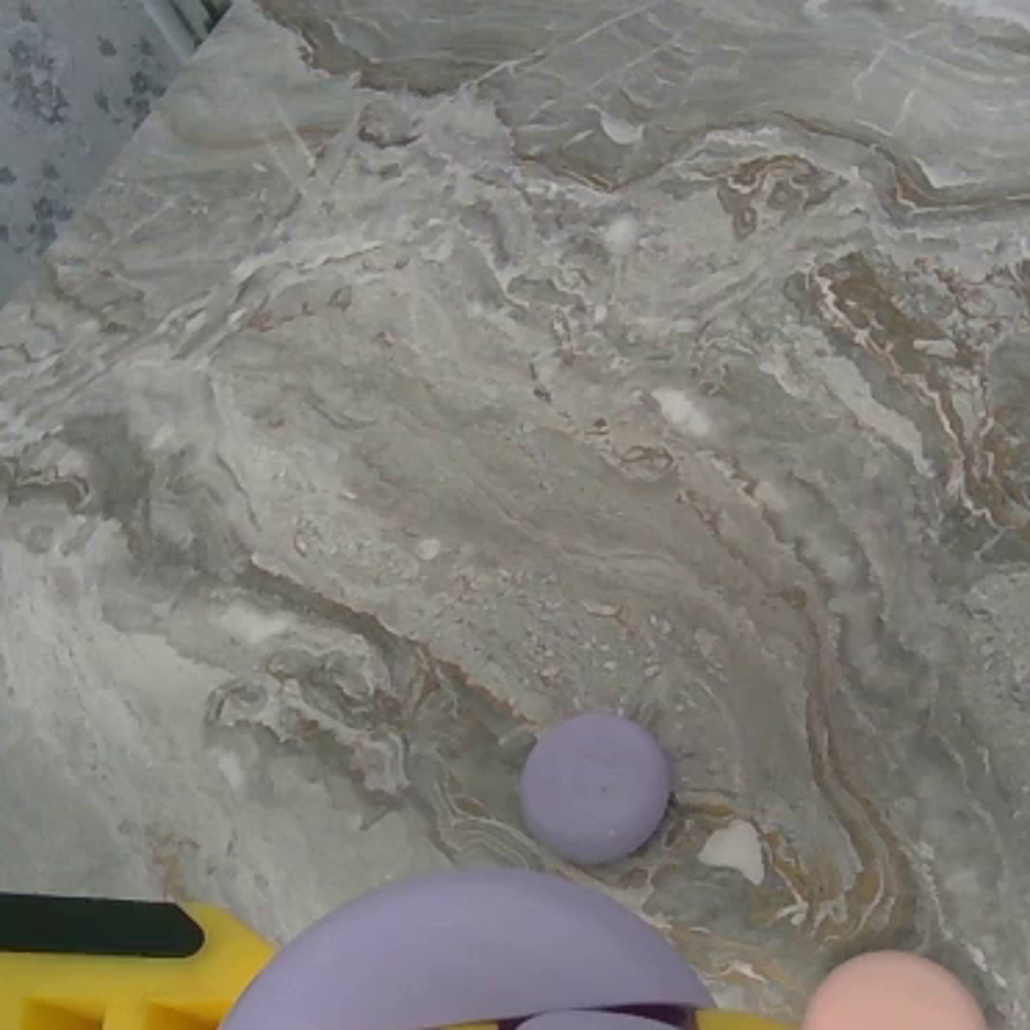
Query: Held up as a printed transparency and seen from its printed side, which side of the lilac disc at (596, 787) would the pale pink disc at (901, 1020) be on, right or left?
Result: right
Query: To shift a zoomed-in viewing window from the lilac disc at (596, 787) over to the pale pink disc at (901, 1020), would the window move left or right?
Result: right
